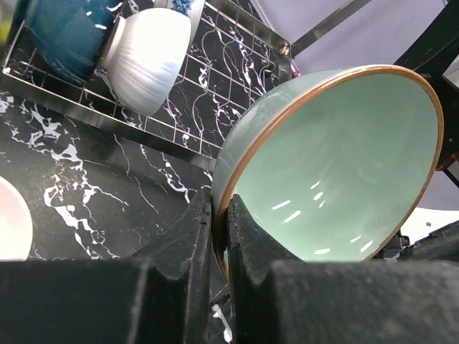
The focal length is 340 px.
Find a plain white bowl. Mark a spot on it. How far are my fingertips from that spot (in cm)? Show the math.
Where the fingertips would meet: pixel (219, 198), depth: about 14.9 cm
Plain white bowl: pixel (143, 57), depth: about 32.9 cm
Forward = object depth - fingertip depth = 32.9 - 14.9 = 18.0 cm
Right of the fingertips: about -7.6 cm
Down from the fingertips: about -11.4 cm
Distance = sqrt(forward^2 + right^2 + down^2) = sqrt(18.0^2 + (-7.6)^2 + (-11.4)^2) = 22.6 cm
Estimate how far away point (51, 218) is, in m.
0.35
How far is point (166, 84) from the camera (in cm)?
33.7
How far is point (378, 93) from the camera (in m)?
0.15
